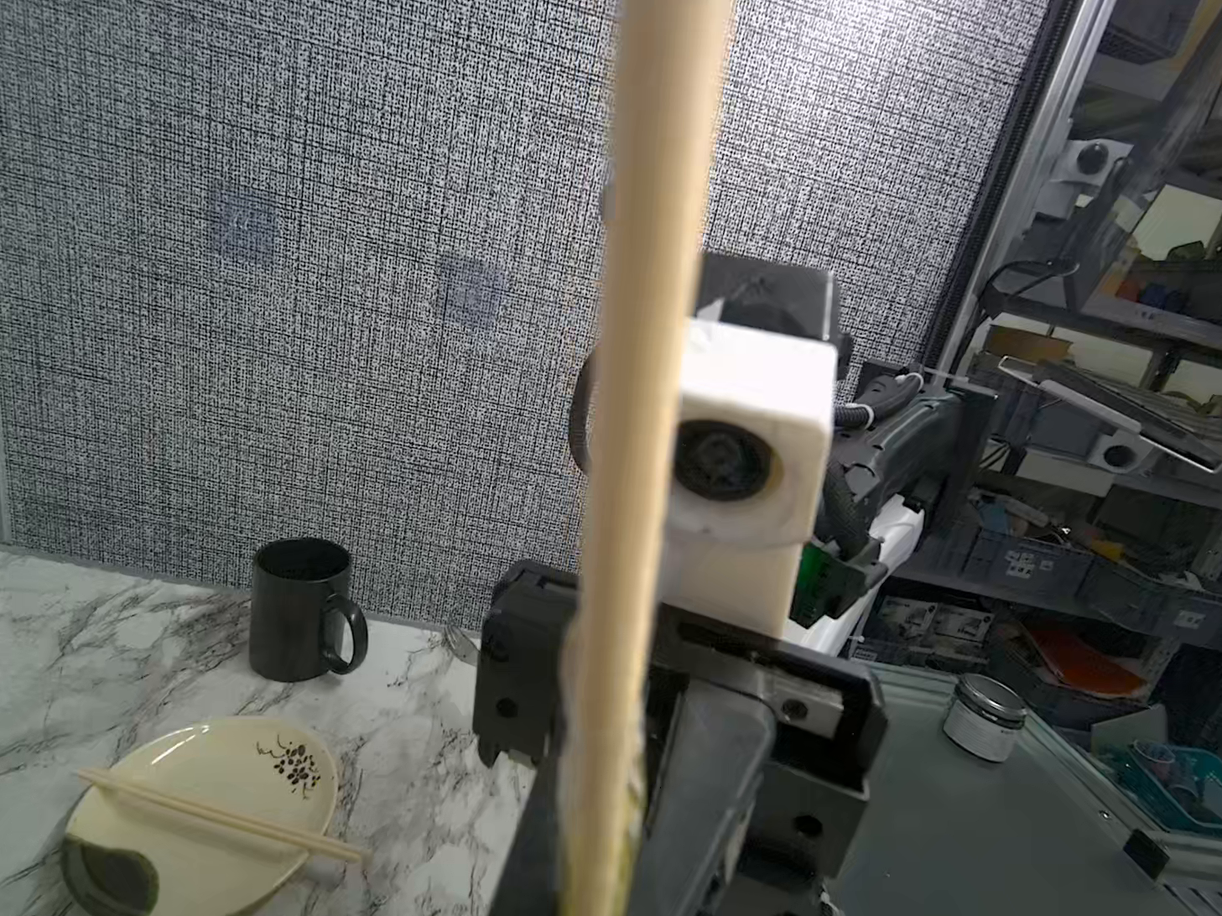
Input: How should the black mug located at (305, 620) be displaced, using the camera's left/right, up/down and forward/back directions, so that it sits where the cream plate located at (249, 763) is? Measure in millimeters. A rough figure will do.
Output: left 4 / down 75 / back 78
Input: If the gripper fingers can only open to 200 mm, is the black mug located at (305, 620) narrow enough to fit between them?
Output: Yes
